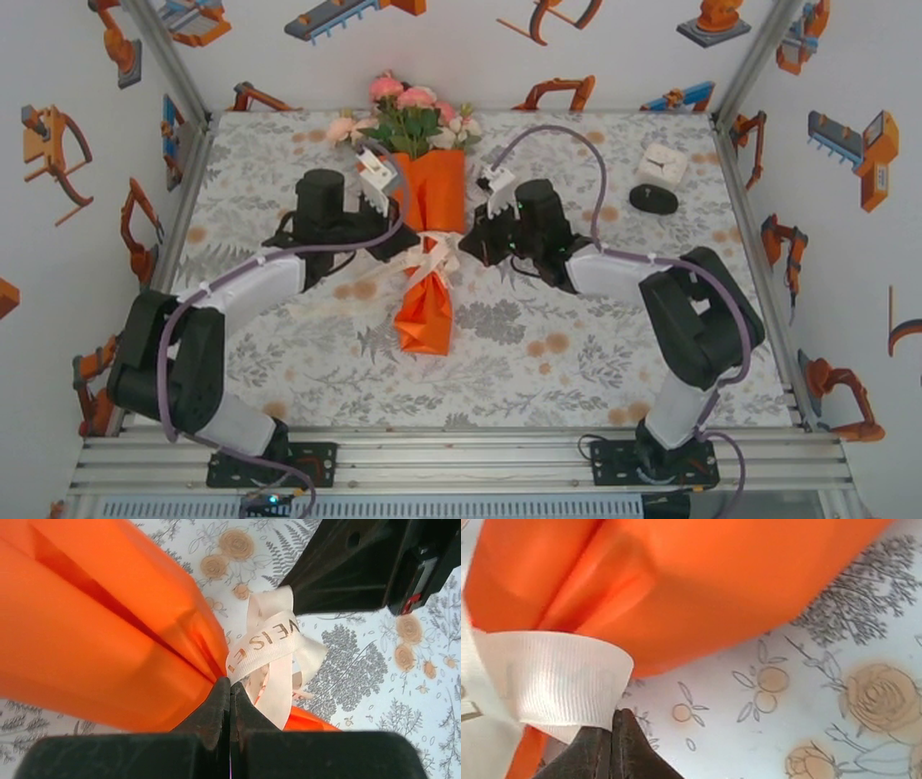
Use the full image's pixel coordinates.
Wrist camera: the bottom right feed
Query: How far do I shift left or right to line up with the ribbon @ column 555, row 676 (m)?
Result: left 0.015m
